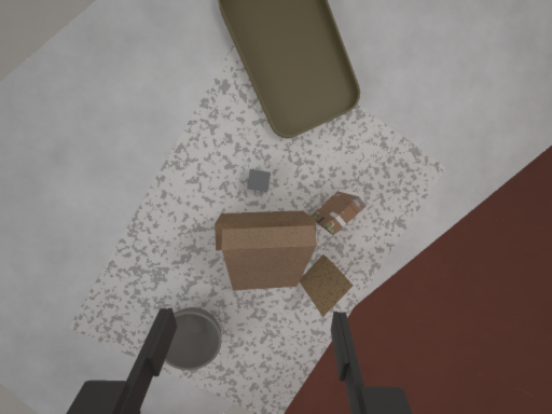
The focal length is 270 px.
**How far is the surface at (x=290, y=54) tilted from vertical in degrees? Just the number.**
90

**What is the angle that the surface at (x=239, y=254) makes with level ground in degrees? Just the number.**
51

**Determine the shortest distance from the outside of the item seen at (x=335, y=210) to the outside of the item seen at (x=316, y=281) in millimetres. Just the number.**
51

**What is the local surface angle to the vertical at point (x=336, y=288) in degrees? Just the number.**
17

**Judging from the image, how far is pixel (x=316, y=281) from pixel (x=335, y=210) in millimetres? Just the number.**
116

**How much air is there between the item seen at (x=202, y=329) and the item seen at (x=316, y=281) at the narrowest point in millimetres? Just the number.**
132

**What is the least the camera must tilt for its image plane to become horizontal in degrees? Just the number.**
10

